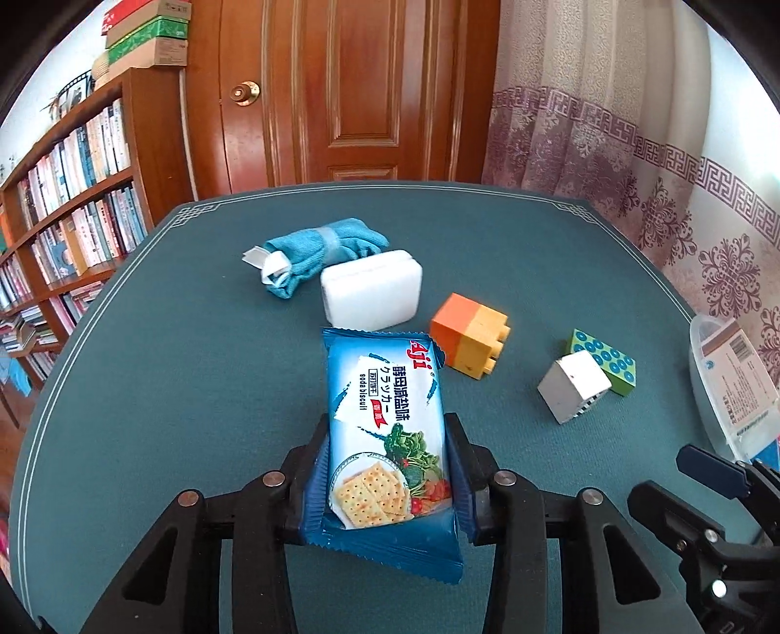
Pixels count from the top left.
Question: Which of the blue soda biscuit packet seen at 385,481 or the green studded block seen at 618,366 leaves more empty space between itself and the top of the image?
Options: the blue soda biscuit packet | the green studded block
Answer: the blue soda biscuit packet

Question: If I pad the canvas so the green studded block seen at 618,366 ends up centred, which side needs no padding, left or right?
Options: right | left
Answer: left

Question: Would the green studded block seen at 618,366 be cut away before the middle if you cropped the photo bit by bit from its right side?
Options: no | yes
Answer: yes

